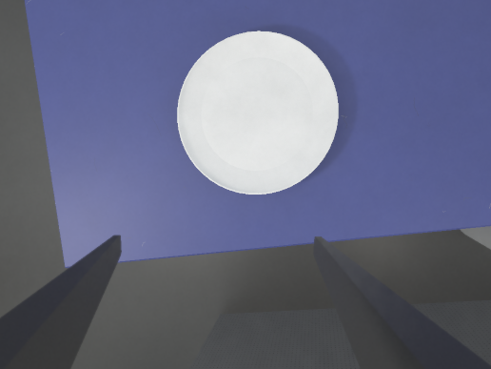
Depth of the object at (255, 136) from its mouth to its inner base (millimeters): 13 millimetres
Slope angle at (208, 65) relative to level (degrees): 25°
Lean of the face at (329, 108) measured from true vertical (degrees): 62°
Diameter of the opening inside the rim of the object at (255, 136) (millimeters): 180 millimetres
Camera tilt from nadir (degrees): 13°
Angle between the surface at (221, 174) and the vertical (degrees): 64°
